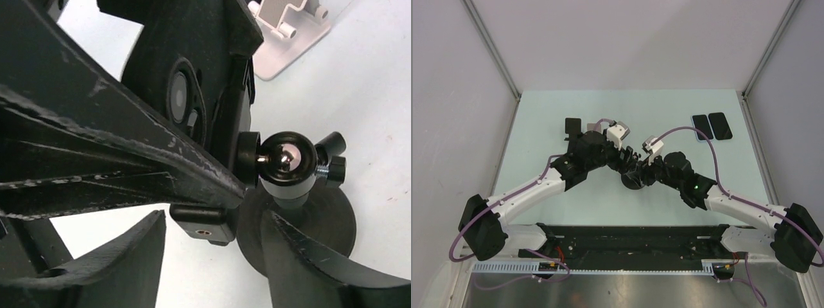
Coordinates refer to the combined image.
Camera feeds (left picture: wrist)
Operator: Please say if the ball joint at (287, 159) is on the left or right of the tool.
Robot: The ball joint at (287, 159)? right.
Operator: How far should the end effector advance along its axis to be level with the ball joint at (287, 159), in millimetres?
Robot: I'd say 13 millimetres.
